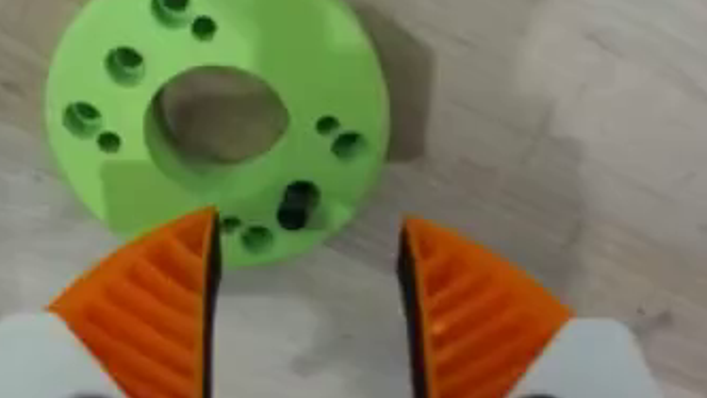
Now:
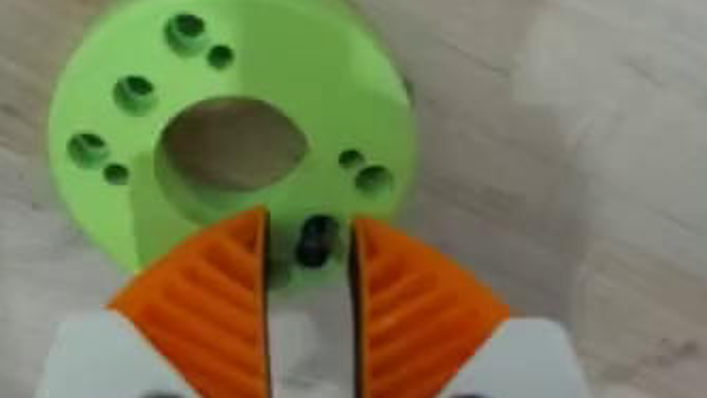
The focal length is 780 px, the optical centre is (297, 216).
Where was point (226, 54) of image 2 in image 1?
[210, 25]
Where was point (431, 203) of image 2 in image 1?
[409, 174]
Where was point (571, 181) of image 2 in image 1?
[541, 152]
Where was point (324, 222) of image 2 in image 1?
[306, 188]
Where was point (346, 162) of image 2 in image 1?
[323, 129]
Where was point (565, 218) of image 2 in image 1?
[537, 188]
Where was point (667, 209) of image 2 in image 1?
[635, 179]
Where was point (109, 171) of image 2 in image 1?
[102, 140]
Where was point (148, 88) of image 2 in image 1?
[137, 59]
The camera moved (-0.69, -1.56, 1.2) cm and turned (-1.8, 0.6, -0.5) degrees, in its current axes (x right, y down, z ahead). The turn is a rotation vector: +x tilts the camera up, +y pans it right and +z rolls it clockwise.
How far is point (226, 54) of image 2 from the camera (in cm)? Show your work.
Same point in image 1: (210, 25)
Lens distortion: small
Corrected for the turn = (210, 25) rotated by (1.8, -0.6, 0.5) degrees = (203, -2)
Parallax in y = -2 − 54 = -56 px
Pixels from centre = -2 − 216 = -218 px
Depth = (focal length × move down − pixels from centre × move ahead) ÷ parallax = (780 × (-1.56) − (-218) × 1.2) ÷ (-56) = (-1216.8 − (-261.6)) ÷ (-56) = -955.2 ÷ (-56) = 17.1 cm
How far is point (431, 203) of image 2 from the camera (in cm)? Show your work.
Same point in image 1: (409, 174)
Lens distortion: small
Corrected for the turn = (409, 174) rotated by (1.8, -0.6, 0.5) degrees = (401, 150)
Parallax in y = 150 − 203 = -53 px
Pixels from centre = 150 − 216 = -66 px
Depth = (focal length × move down − pixels from centre × move ahead) ÷ parallax = (780 × (-1.56) − (-66) × 1.2) ÷ (-53) = (-1216.8 − (-79.2)) ÷ (-53) = -1137.6 ÷ (-53) = 21.5 cm
